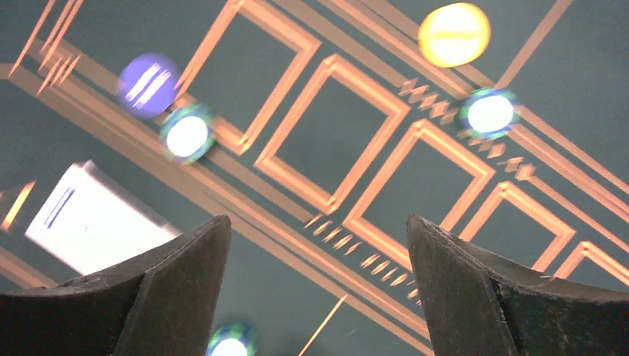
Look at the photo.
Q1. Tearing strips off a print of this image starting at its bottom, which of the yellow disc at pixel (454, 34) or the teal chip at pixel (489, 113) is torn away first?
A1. The teal chip

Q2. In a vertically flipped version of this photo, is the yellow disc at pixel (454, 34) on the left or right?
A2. Right

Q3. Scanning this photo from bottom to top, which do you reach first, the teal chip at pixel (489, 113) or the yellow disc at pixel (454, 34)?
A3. The teal chip

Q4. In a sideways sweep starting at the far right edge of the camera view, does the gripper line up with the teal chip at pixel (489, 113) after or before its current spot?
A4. Before

